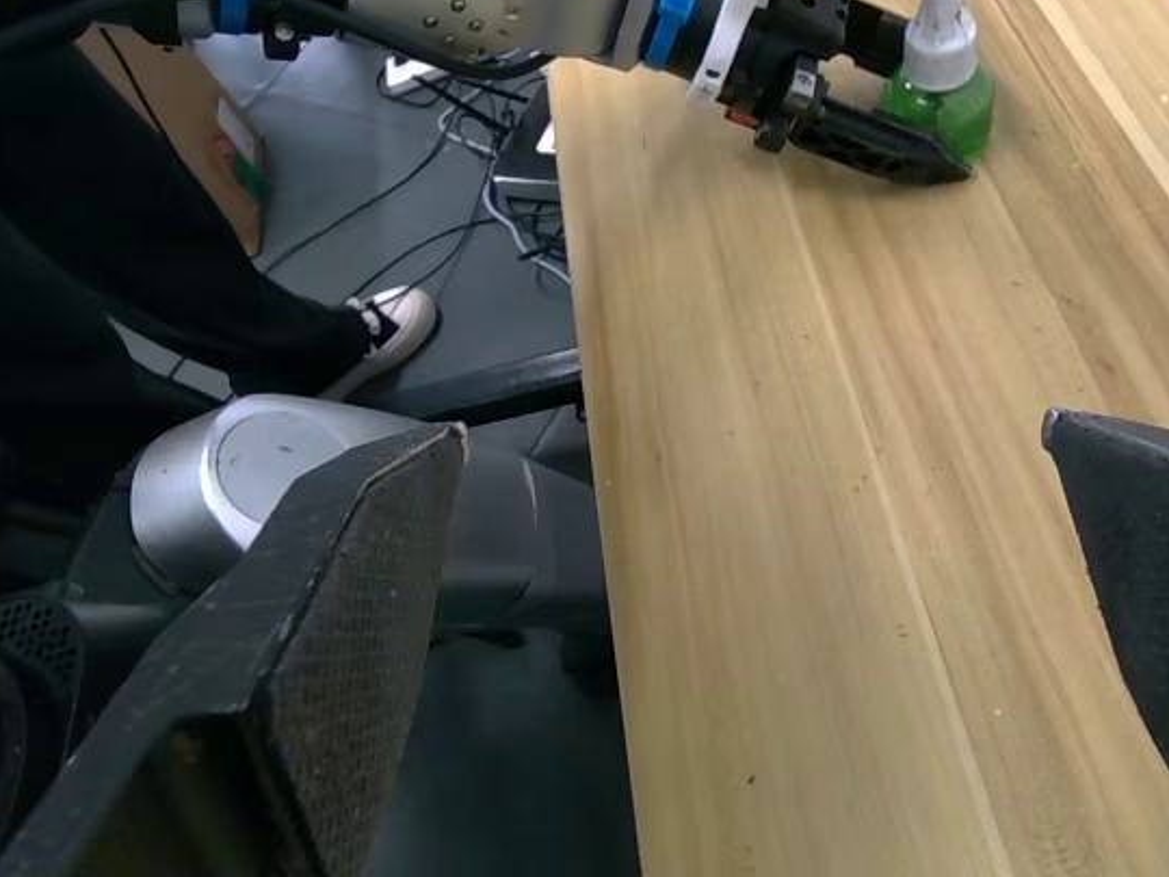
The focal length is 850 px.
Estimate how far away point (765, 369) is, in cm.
34.4
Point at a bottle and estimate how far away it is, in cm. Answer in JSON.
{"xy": [938, 92], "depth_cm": 35.4}
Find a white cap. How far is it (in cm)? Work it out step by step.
Pixel: (938, 42)
Opposite edges: (905, 31), (975, 31)
Size in pixels = 975 − 905 = 70 px
Physical size ≈ 2.8 cm
Distance = focal length × physical size / size in pixels = 850 × 2.8 / 70 = 34.0 cm
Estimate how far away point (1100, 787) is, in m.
0.246
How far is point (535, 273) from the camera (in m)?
1.245
